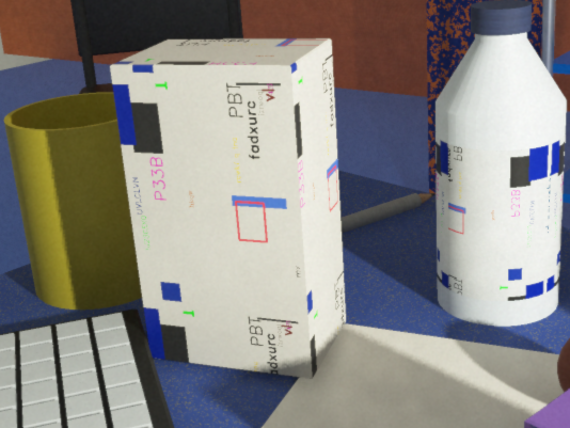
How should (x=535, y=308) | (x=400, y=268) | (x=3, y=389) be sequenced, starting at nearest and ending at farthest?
1. (x=3, y=389)
2. (x=535, y=308)
3. (x=400, y=268)

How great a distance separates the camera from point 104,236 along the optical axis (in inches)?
20.78

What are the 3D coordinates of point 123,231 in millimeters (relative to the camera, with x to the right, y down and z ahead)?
(-95, 10, 532)

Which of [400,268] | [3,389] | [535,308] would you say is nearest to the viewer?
[3,389]

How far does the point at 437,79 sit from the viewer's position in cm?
225.5

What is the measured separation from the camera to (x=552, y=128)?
0.457 metres

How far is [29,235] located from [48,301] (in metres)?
0.043

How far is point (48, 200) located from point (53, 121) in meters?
0.078

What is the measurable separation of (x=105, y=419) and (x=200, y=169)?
0.397 feet

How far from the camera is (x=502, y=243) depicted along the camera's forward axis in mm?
473

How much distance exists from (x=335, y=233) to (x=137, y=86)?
128mm

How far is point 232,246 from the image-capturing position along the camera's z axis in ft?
1.425

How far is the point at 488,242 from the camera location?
1.556 ft

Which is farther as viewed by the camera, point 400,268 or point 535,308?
point 400,268

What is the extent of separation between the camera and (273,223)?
422mm

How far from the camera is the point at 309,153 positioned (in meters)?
0.421

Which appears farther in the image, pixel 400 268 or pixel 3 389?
pixel 400 268

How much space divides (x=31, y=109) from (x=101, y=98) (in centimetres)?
4.5

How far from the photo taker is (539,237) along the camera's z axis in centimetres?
47.4

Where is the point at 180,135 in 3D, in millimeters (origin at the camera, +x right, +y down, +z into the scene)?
(-48, -37, 421)

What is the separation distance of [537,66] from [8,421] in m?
0.306

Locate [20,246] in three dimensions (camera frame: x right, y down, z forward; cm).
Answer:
(-74.8, 9.1, 256.0)

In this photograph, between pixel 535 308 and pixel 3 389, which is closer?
pixel 3 389
